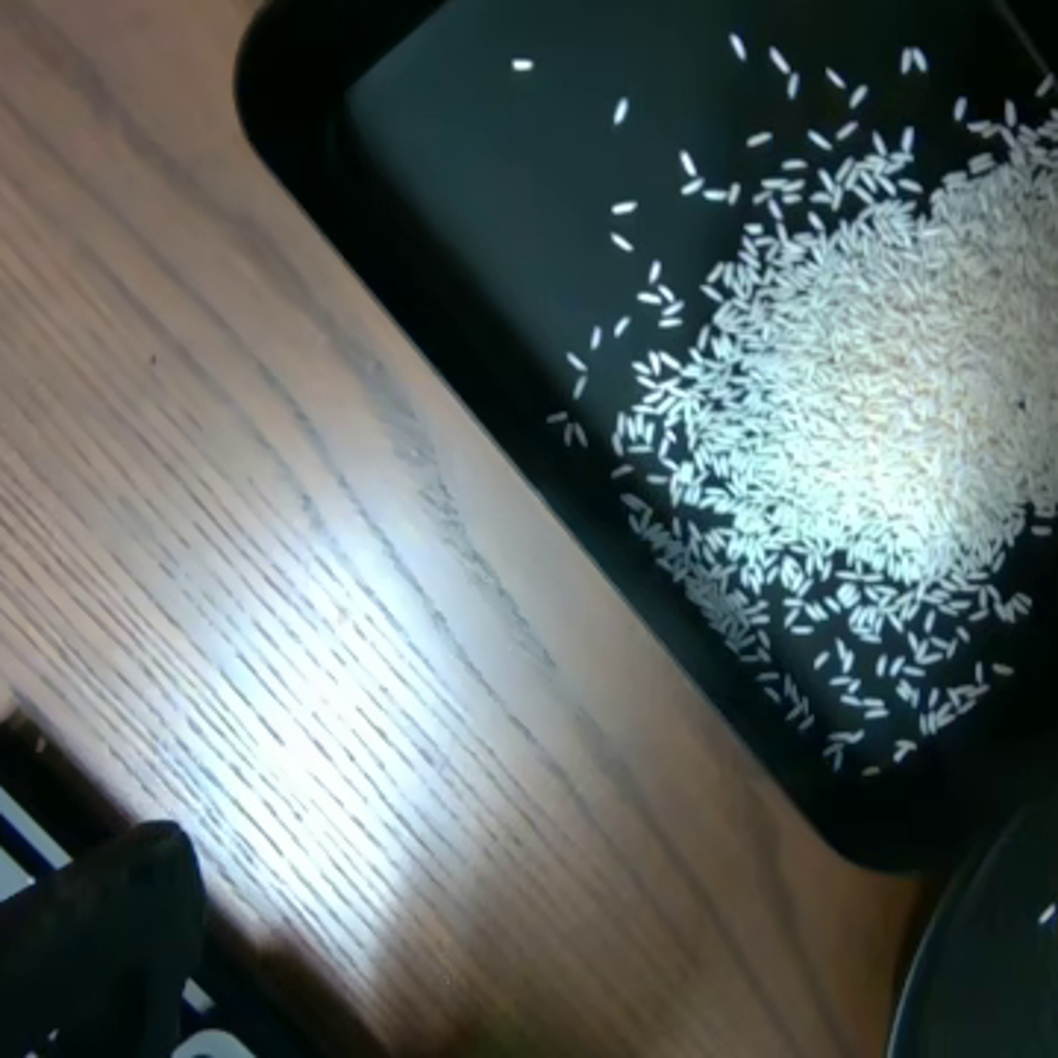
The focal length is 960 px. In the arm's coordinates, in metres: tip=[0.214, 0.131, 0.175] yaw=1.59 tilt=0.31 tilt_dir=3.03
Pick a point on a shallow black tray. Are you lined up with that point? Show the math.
Shallow black tray: at (471, 236)
Going straight down, the gripper lands at: (603, 554)
Offset right in the image ≈ -0.036 m
Offset up in the image ≈ 0.087 m
Image right, in the arm's axes = (cos(yaw), sin(yaw)) = (cos(1.59), sin(1.59)) = (-0.019, 1.000)
Image up, in the arm's axes = (-sin(yaw), cos(yaw)) = (-1.000, -0.019)
Move = offset right × image right + offset up × image up = -0.036 × (-0.019, 1.000) + 0.087 × (-1.000, -0.019) = (-0.086, -0.038) m
Target = tip + move = (0.214, 0.131) + (-0.086, -0.038) = (0.128, 0.093) m
Distance to move = √((-0.086)² + (-0.038)²) = 0.094 m
Lined up (within 0.02 m)? 0.094 ≥ 0.02, so no
